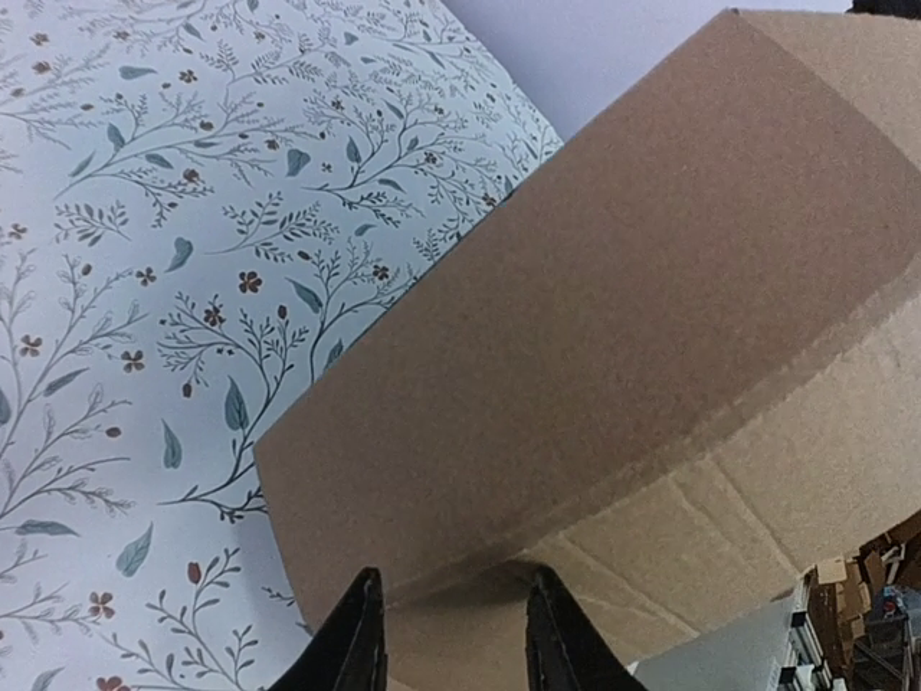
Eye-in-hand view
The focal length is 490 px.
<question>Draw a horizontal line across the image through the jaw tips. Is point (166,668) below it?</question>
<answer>yes</answer>
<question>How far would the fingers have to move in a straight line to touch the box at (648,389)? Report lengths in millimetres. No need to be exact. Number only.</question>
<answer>56</answer>
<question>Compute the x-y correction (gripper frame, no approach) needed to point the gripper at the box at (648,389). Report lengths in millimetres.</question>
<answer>35 right and 42 up</answer>
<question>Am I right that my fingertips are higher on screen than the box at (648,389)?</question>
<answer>no</answer>
